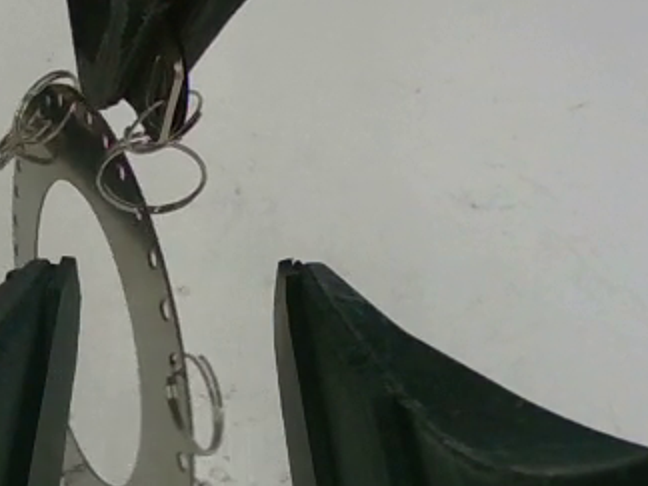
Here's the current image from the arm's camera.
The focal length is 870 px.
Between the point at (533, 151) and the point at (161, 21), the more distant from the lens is the point at (533, 151).
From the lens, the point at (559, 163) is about 58.8 centimeters away.
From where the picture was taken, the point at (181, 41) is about 15.5 centimeters away.
